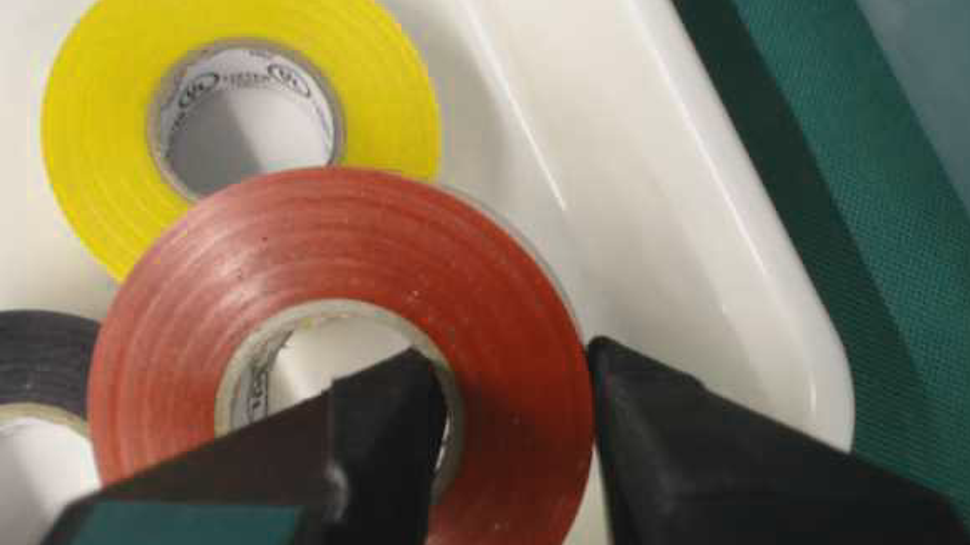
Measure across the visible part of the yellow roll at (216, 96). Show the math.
Actual span ~ 7.3 cm
Endpoints: (45, 152), (404, 35)
Span in the image = sqrt((404 - 45)**2 + (152 - 35)**2) = 378 px
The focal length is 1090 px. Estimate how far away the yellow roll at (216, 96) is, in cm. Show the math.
Depth = focal length * actual span / span in the image = 1090 * 7.3 / 378 = 21.1 cm
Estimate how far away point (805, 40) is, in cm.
26.4
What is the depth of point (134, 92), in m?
0.209
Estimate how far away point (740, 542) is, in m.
0.092
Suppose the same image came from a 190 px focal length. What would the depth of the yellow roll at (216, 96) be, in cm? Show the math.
Depth = focal length * actual span / span in the image = 190 * 7.3 / 378 = 3.7 cm
